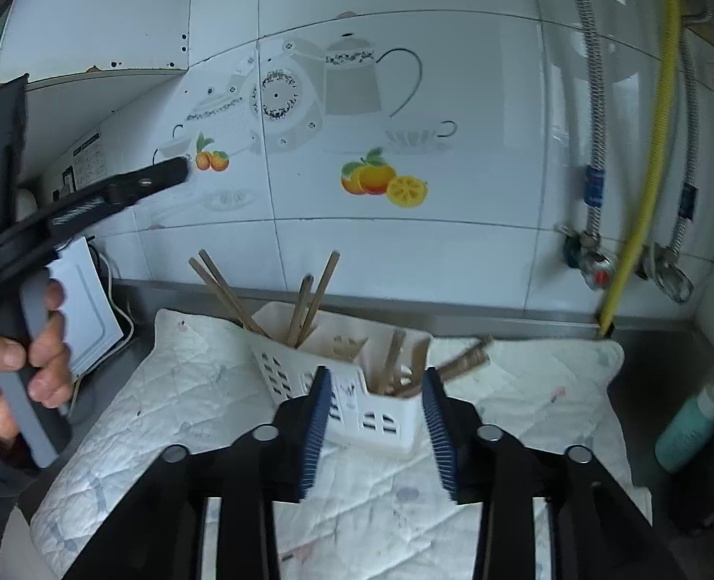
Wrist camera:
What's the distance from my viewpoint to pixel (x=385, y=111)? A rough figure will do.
30cm

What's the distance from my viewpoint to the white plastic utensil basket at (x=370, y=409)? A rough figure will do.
29cm

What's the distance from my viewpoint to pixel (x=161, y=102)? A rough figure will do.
35cm

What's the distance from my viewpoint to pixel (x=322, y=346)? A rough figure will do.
34cm

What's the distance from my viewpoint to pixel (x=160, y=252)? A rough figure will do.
49cm

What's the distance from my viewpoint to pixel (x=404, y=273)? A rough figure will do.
38cm

